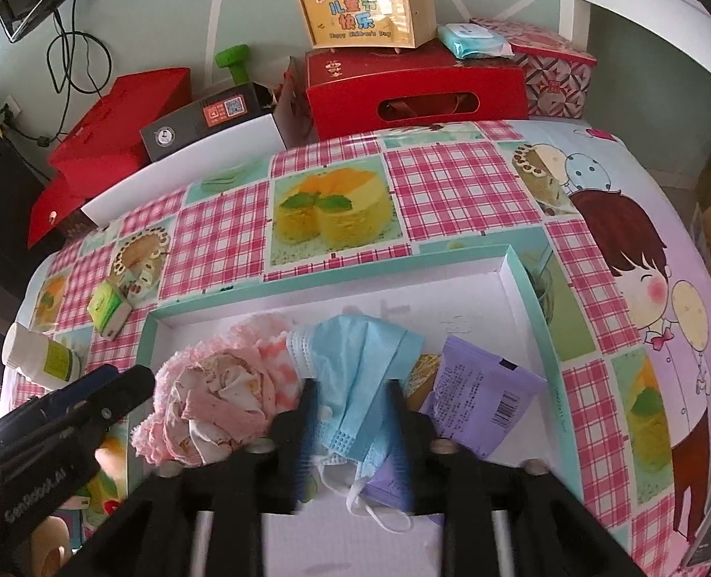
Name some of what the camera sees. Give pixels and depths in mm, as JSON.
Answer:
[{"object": "shallow white tray", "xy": [527, 299], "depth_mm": 173}, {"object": "crumpled printed cloth", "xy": [222, 400], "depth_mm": 148}]

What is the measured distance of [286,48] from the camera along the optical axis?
0.474 meters

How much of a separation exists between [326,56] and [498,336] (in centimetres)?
51.4

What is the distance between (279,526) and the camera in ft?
0.478

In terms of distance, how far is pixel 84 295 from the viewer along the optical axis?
29.8 cm

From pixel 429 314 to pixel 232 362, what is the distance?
0.420ft

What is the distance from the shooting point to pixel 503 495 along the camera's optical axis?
6.2cm

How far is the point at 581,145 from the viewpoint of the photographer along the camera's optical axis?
0.264 meters

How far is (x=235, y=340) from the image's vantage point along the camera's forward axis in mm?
189

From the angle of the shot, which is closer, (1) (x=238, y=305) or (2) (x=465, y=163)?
(1) (x=238, y=305)

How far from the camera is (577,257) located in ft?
0.668

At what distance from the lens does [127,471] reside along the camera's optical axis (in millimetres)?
148

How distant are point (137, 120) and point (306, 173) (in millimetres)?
340

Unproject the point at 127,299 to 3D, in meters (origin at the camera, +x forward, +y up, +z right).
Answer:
(0.273, -0.008, -0.250)

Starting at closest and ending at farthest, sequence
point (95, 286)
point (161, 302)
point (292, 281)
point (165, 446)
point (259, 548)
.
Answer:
1. point (259, 548)
2. point (165, 446)
3. point (292, 281)
4. point (161, 302)
5. point (95, 286)

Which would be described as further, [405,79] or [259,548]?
[405,79]

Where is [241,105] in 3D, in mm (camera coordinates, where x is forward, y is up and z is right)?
(334, 241, -146)

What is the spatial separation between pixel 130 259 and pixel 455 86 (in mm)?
482
